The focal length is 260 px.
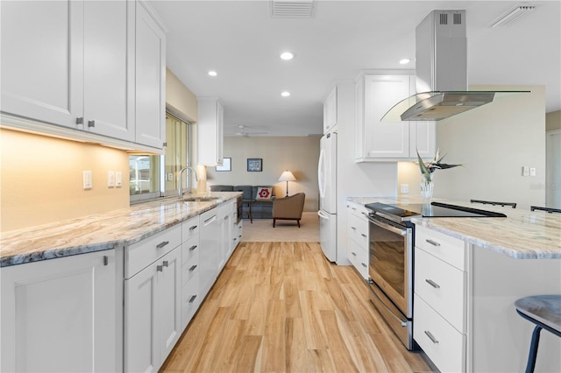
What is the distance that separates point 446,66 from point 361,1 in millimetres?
853

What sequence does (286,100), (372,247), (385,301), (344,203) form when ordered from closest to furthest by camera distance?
(385,301) < (372,247) < (344,203) < (286,100)

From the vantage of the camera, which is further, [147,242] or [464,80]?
[464,80]

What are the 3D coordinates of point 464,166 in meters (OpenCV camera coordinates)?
(2.51, -0.27, 3.59)

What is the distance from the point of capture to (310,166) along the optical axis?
841cm

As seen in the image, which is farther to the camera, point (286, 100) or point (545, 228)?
point (286, 100)

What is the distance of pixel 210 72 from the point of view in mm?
3256

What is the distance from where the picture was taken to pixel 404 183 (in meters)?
3.61

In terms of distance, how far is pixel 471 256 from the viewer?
1238mm

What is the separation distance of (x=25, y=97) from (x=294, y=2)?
1.73 m

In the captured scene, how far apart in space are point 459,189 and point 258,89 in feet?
10.4

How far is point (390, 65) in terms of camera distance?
3.05 m

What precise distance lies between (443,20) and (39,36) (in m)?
2.59

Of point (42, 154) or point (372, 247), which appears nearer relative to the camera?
point (42, 154)

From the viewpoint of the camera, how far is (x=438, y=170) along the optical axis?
3.59 m

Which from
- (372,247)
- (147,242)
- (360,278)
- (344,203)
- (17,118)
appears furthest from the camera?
(344,203)

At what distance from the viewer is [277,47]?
2.64m

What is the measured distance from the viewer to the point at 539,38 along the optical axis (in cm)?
249

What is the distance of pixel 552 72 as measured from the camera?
127 inches

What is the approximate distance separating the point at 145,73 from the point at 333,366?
238cm

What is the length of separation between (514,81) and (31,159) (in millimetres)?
5066

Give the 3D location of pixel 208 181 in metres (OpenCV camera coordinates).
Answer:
(-2.31, -0.15, 8.40)

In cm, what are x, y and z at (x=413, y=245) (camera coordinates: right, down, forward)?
(88, 39, 173)
